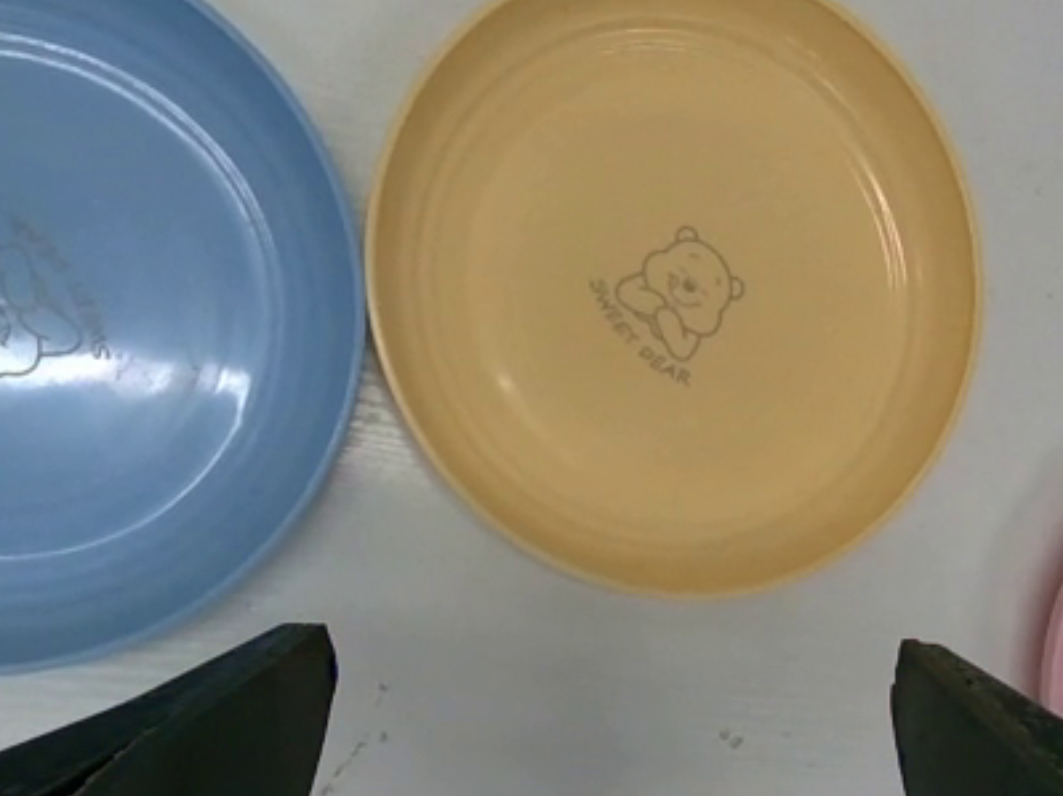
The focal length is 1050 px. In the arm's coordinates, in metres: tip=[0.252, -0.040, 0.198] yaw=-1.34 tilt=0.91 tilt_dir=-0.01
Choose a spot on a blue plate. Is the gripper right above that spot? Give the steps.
Blue plate: pixel (81, 275)
Where the gripper would land: (459, 584)
Gap right in the image ≈ -0.107 m
Gap up in the image ≈ 0.088 m
Image right, in the arm's axes = (cos(yaw), sin(yaw)) = (cos(-1.34), sin(-1.34)) = (0.229, -0.973)
Image up, in the arm's axes = (-sin(yaw), cos(yaw)) = (0.973, 0.229)
Move = gap right × image right + gap up × image up = -0.107 × (0.229, -0.973) + 0.088 × (0.973, 0.229) = (0.061, 0.124) m
Goal = tip + move = (0.252, -0.040) + (0.061, 0.124) = (0.313, 0.084) m
Length of the move = √(0.061² + 0.124²) = 0.138 m
Lined up (within 0.02 m)? 0.138 ≥ 0.02, so no
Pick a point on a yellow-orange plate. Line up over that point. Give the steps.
Yellow-orange plate: pixel (675, 270)
Where the gripper would land: (459, 584)
Gap right in the image ≈ 0.068 m
Gap up in the image ≈ 0.102 m
Image right, in the arm's axes = (cos(yaw), sin(yaw)) = (cos(-1.34), sin(-1.34)) = (0.229, -0.973)
Image up, in the arm's axes = (-sin(yaw), cos(yaw)) = (0.973, 0.229)
Move = gap right × image right + gap up × image up = 0.068 × (0.229, -0.973) + 0.102 × (0.973, 0.229) = (0.115, -0.043) m
Goal = tip + move = (0.252, -0.040) + (0.115, -0.043) = (0.367, -0.083) m
Length of the move = √(0.115² + (-0.043)²) = 0.123 m
Lined up before the move (within 0.02 m)? 0.123 ≥ 0.02, so no
